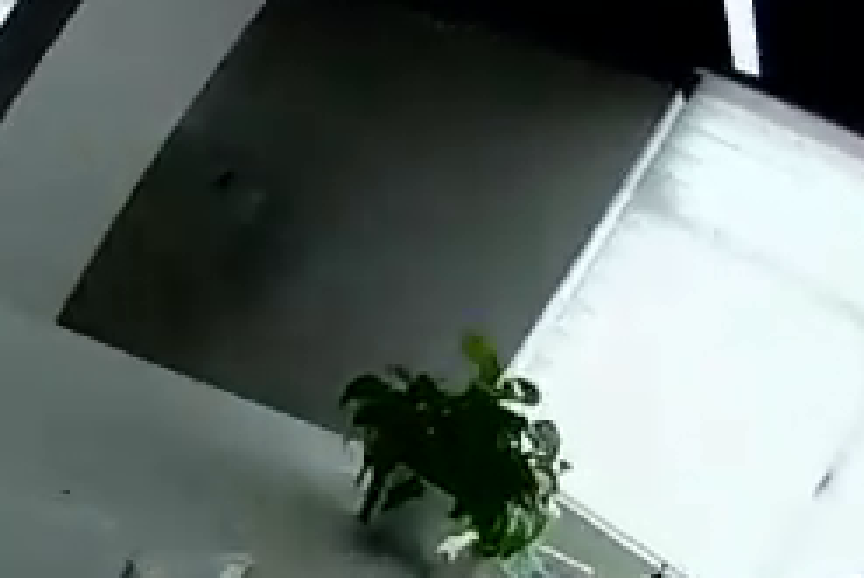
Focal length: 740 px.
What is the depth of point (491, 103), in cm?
309.1
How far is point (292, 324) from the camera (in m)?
3.215
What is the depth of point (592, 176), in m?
2.805
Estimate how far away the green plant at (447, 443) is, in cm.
121.2
